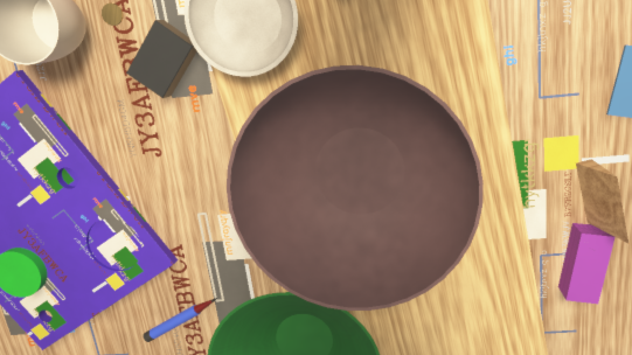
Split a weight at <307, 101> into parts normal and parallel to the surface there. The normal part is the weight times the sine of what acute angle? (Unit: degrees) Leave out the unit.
35
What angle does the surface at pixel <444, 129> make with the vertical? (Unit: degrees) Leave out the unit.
27
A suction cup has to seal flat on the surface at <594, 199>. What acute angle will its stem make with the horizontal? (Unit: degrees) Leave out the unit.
13
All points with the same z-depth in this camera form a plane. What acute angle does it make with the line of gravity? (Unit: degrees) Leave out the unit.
72
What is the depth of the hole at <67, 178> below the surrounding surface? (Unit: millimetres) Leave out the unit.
8
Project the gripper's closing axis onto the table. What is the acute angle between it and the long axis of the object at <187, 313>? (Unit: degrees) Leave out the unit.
33
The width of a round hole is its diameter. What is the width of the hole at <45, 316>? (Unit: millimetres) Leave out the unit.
14
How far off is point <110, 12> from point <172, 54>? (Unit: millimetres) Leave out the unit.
69
